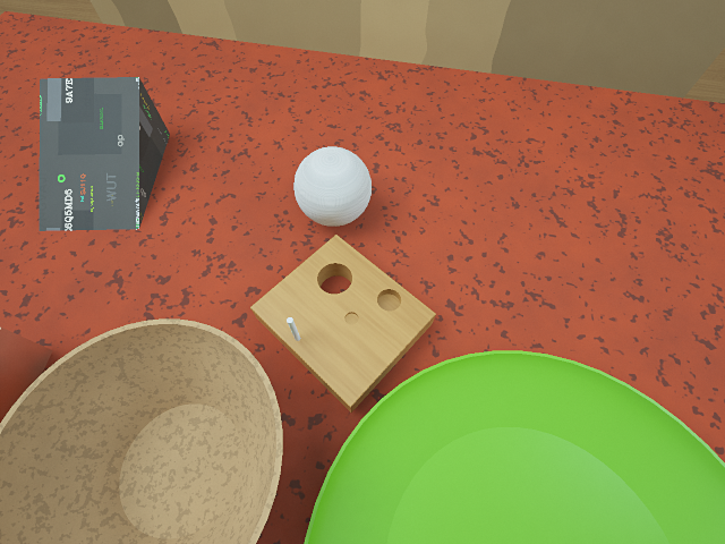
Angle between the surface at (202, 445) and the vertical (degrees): 90°
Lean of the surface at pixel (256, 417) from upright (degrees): 32°
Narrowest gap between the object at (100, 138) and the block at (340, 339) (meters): 0.15 metres
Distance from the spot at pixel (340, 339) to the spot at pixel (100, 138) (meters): 0.29 metres
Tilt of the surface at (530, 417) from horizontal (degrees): 21°
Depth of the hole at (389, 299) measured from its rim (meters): 0.01 metres
